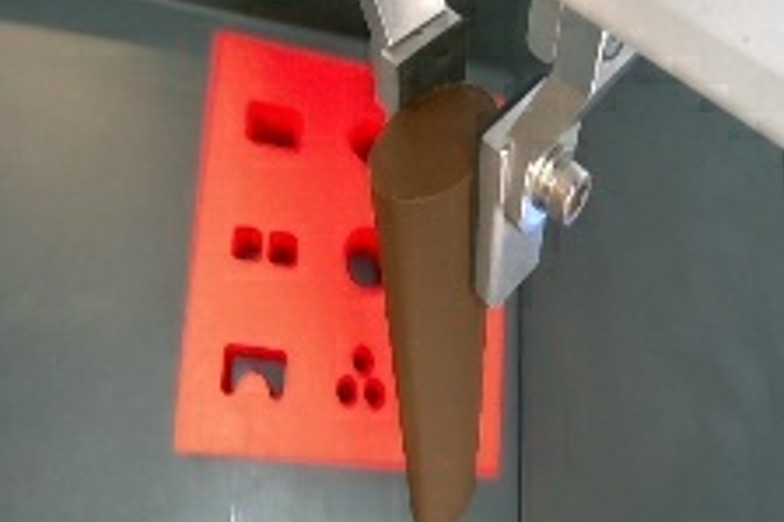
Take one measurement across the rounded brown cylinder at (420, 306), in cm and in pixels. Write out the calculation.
Real size: about 2.7 cm
Edges: (386, 305), (484, 310)
Apparent size = sqrt((484 - 386)^2 + (310 - 305)^2) = 98 px
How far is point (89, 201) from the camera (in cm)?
40.5
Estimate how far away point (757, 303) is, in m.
0.38
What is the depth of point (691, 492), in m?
0.39
